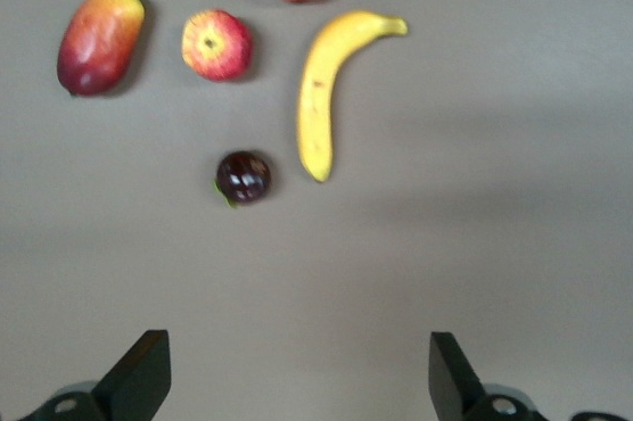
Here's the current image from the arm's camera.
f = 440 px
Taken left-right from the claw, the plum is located 8 cm left.
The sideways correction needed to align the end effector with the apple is 10 cm left.
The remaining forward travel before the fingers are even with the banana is 31 cm.
